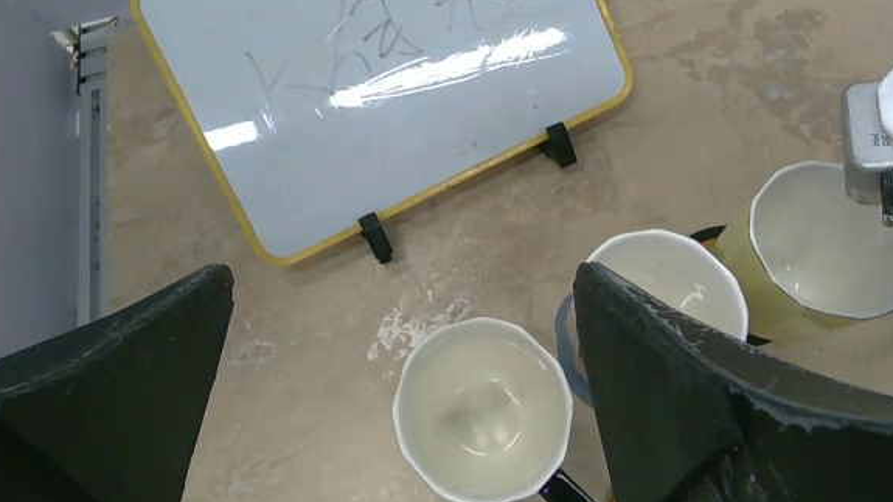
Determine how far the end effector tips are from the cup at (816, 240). It measures 294mm.
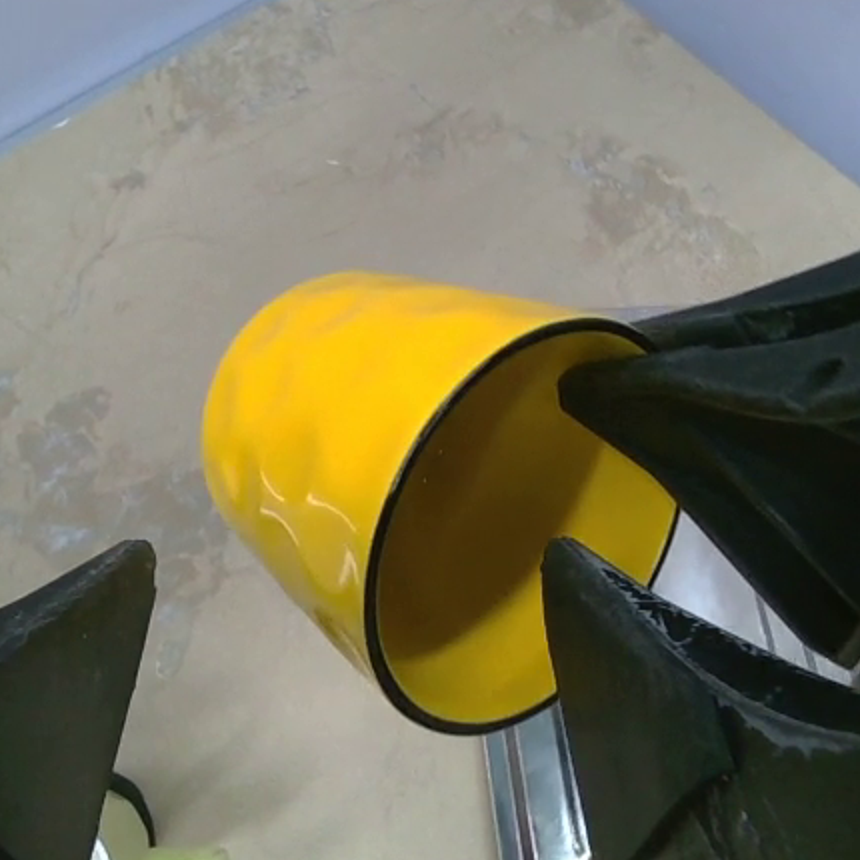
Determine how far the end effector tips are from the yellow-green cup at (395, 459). It measures 29mm.
